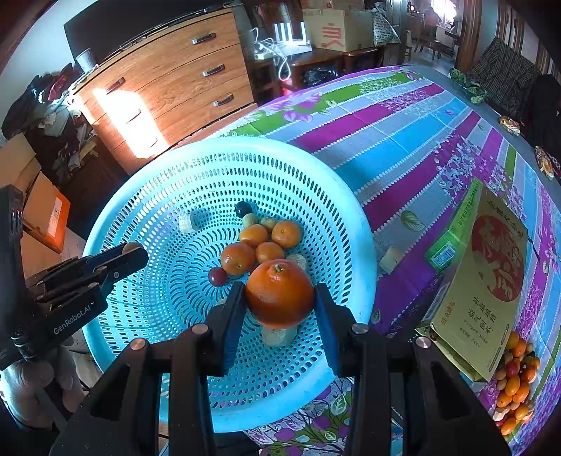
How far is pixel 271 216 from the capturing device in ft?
1.104

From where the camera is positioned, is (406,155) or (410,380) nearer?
(410,380)

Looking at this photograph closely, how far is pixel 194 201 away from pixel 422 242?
0.379m

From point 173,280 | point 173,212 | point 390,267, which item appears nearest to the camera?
point 390,267

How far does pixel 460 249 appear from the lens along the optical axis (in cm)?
18.3

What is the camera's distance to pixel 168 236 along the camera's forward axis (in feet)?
1.054

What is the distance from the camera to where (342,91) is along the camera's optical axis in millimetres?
501

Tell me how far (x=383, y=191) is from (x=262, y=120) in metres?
0.316

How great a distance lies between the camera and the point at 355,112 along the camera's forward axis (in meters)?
0.450

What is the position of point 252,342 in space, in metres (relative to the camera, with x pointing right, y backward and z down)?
(-0.035, -0.247, 0.139)

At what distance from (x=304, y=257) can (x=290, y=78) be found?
1.126m

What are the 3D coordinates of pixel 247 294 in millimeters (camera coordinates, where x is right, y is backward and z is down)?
(-18, -111, 33)

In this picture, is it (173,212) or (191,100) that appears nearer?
(173,212)

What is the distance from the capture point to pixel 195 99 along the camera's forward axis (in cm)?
81.3

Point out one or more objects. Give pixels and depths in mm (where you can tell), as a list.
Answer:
- yellow-green carton [491,274]
- striped floral tablecloth [403,147]: 386 mm
- dark round fruit [243,209]: 326 mm
- dark red fruit [217,276]: 270 mm

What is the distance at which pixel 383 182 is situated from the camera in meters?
0.350

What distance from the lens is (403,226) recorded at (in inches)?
12.18

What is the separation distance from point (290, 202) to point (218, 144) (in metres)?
0.133
